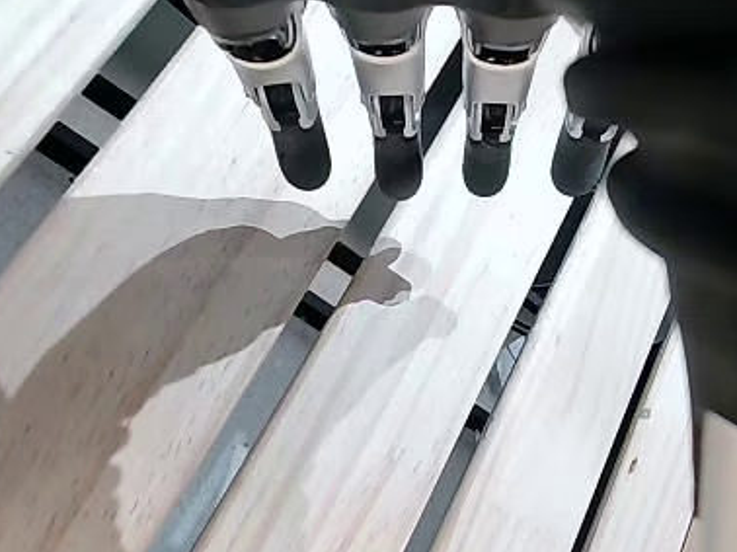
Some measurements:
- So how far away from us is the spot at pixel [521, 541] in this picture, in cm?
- 20 centimetres
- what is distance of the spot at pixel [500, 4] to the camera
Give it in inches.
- 3 inches
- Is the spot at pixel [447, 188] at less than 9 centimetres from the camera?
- no
